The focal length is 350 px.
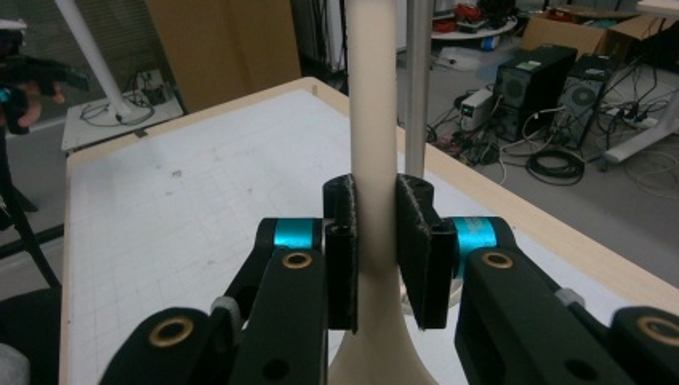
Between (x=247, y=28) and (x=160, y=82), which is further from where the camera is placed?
(x=160, y=82)

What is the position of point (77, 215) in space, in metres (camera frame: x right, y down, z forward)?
(-0.411, 0.037, 0.543)

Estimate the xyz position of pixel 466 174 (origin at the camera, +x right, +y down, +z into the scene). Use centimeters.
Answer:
(19.3, -2.7, 52.7)

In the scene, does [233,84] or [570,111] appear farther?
[233,84]

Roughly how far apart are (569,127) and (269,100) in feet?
4.534

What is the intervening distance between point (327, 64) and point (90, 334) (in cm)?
186.6

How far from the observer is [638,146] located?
4.751 ft

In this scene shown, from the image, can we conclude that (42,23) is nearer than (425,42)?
No

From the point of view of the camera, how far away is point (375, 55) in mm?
93

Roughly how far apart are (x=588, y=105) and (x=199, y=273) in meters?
1.649

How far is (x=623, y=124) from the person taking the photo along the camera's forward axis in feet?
5.467

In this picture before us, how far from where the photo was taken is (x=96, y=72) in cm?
198.3

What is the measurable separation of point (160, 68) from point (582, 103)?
8.304 feet

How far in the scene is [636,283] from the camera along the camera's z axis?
0.356 metres

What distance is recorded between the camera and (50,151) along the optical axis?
6.988ft

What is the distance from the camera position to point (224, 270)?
0.427 metres

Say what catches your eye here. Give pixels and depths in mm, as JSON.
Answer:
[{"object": "handle", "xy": [372, 121], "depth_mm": 95}]

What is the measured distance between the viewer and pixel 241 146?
653mm
